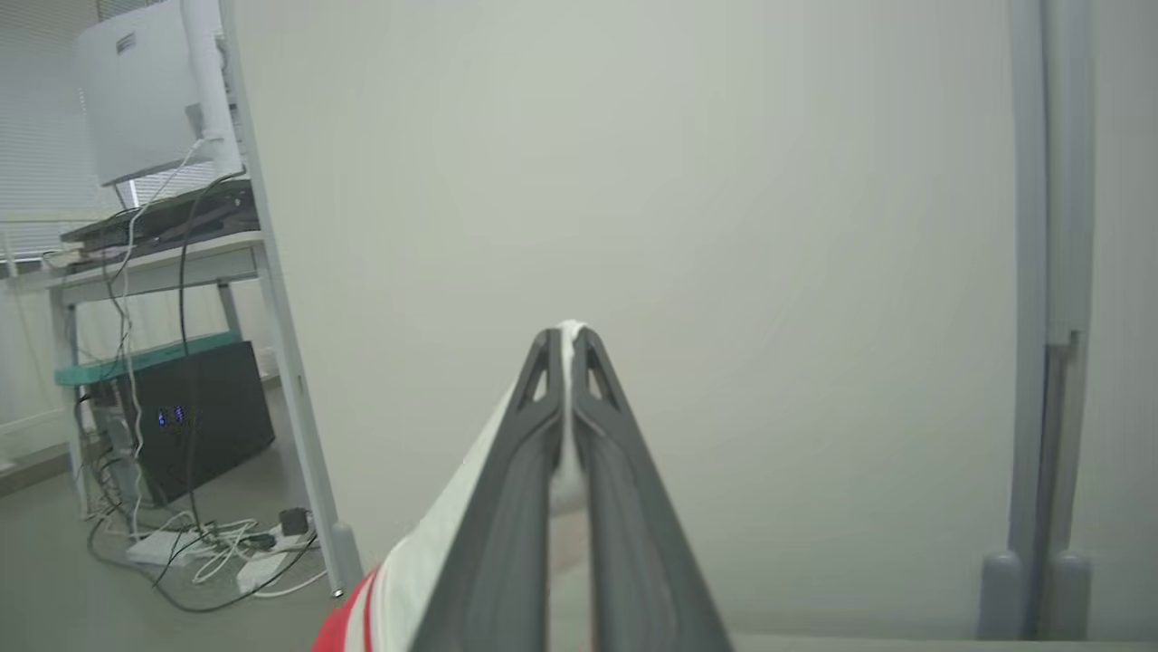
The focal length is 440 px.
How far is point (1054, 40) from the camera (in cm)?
40.5
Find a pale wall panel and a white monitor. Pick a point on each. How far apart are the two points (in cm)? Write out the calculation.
Pale wall panel: at (678, 227), depth: about 52.5 cm
White monitor: at (136, 91), depth: about 79.5 cm
Gap in the image plane: about 101.7 cm
Depth gap = 79.5 - 52.5 = 27.0 cm
Distance = sqrt(gap in the image plane^2 + depth gap^2) = sqrt(101.7^2 + 27.0^2) = 105.2 cm
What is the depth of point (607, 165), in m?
0.528
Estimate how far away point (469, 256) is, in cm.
59.6
